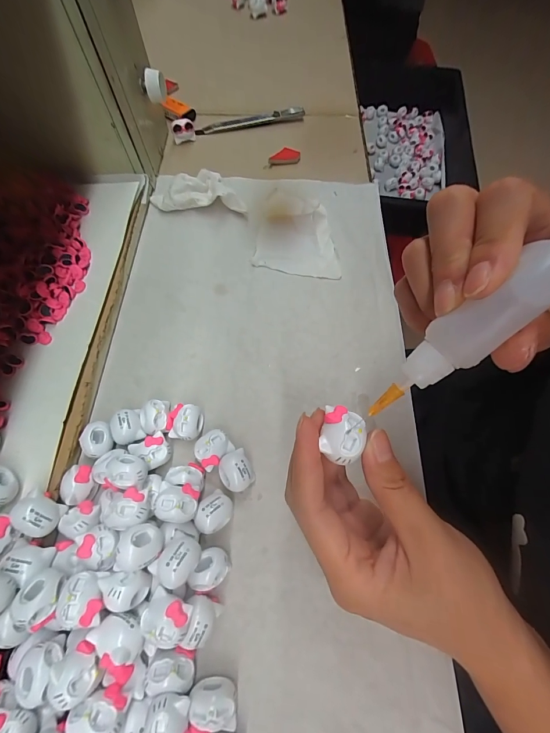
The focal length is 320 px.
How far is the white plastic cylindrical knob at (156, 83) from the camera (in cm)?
31.2
